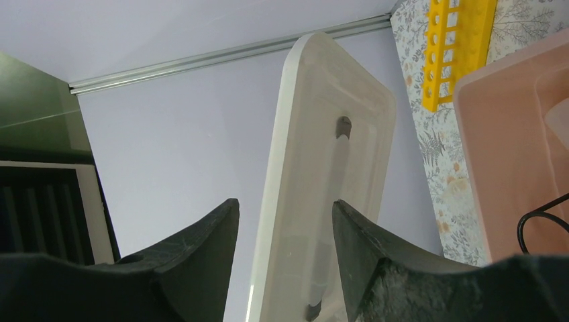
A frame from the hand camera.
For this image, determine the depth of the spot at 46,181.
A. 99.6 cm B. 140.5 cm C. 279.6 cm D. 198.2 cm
D.
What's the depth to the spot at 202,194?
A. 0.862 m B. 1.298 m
A.
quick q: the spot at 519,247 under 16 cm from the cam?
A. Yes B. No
B.
